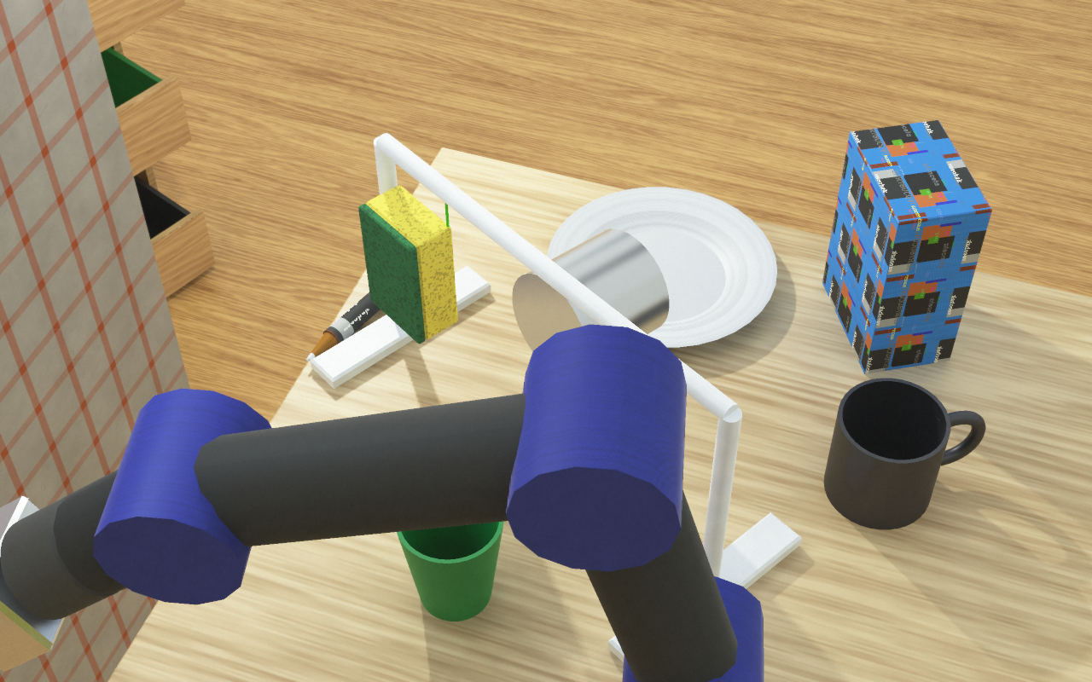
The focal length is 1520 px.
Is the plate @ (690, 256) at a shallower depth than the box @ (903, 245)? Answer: no
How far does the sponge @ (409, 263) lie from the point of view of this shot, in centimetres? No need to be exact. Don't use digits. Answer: one hundred six centimetres
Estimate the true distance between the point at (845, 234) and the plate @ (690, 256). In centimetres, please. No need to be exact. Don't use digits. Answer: fifteen centimetres
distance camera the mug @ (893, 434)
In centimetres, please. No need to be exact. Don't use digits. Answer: one hundred twelve centimetres
